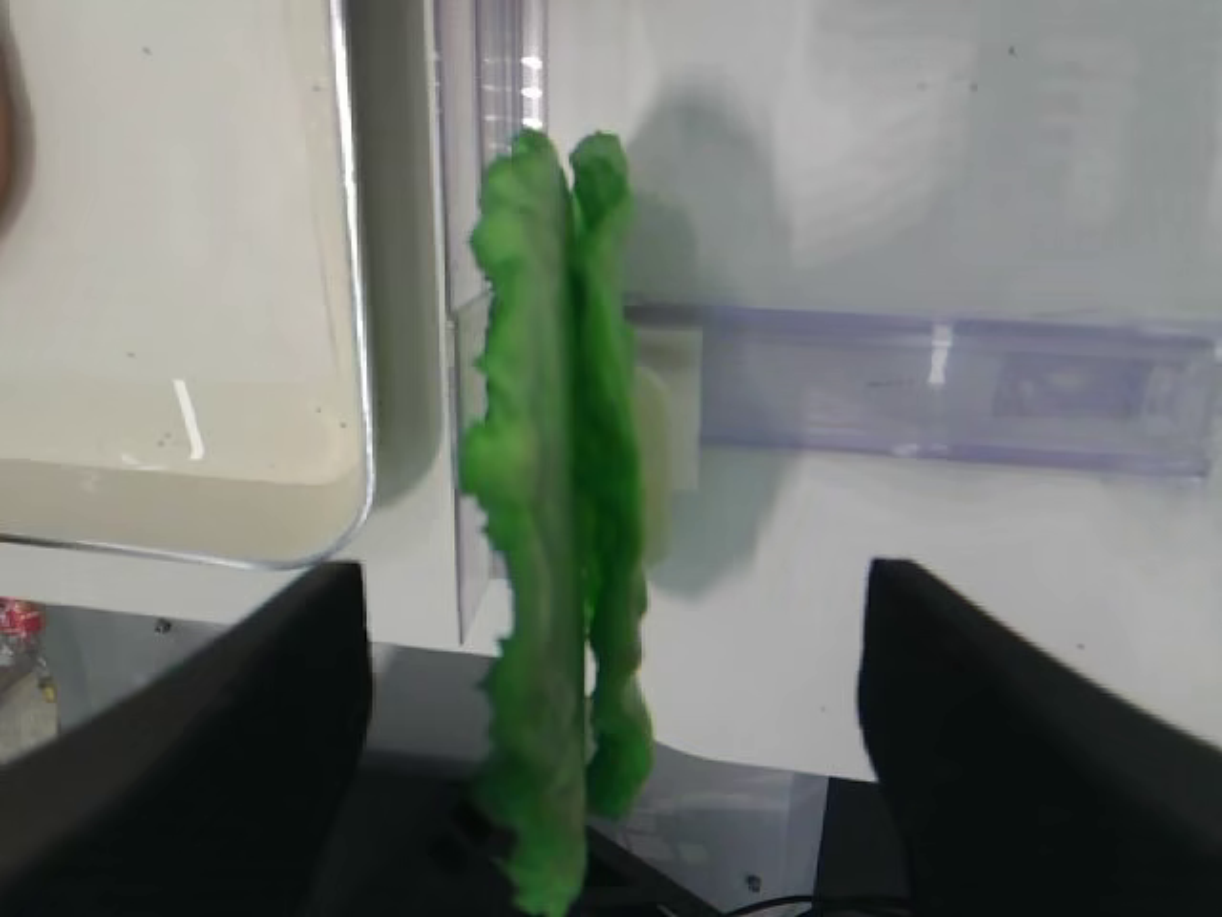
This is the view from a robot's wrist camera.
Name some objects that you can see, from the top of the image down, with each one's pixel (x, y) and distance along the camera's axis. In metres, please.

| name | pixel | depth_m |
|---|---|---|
| clear plastic container | [990, 331] | 0.206 |
| white tray | [184, 367] | 0.237 |

